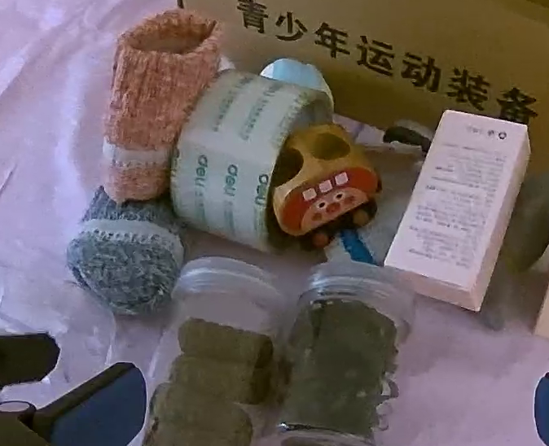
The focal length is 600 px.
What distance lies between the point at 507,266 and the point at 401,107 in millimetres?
126

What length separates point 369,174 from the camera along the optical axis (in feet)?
0.846

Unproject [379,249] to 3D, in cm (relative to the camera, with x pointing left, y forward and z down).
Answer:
(-4.9, 28.4, 1.3)

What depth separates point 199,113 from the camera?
27.0 cm

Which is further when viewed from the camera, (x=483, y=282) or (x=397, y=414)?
(x=397, y=414)

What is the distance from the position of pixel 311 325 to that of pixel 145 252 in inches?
3.30

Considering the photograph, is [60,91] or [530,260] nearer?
[530,260]

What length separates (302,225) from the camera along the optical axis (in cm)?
26.8

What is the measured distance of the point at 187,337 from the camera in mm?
249

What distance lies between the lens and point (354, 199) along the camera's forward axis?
26.7cm

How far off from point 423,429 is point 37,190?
0.260 meters

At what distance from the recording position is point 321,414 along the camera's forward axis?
22.5 centimetres

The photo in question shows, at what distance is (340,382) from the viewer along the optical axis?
232 millimetres

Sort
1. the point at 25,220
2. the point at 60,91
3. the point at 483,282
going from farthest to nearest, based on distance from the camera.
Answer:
the point at 60,91 > the point at 25,220 > the point at 483,282

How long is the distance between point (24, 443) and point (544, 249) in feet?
0.833

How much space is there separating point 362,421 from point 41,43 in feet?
1.259

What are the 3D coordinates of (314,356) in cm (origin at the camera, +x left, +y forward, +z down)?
(-1.5, 24.0, 5.3)

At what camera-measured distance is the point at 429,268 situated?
0.764 feet

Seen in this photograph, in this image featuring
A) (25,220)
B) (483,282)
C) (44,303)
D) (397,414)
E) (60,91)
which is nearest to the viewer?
(483,282)

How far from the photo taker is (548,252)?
0.280 m

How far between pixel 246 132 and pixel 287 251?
0.078 m

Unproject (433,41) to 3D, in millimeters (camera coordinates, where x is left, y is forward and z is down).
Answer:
(-81, 299, -95)

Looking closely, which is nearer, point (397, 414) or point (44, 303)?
point (397, 414)
